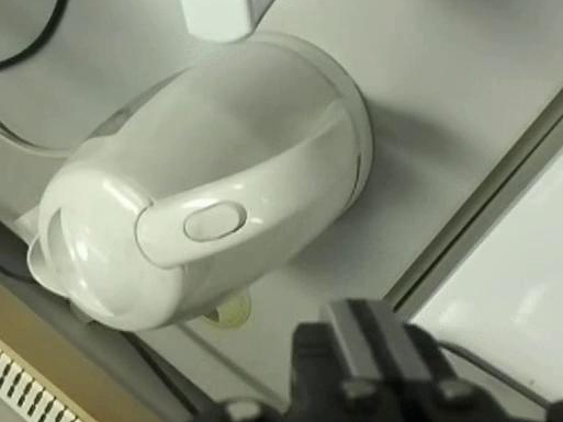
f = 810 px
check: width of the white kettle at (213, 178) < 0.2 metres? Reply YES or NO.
YES
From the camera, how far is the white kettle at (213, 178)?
0.491 metres
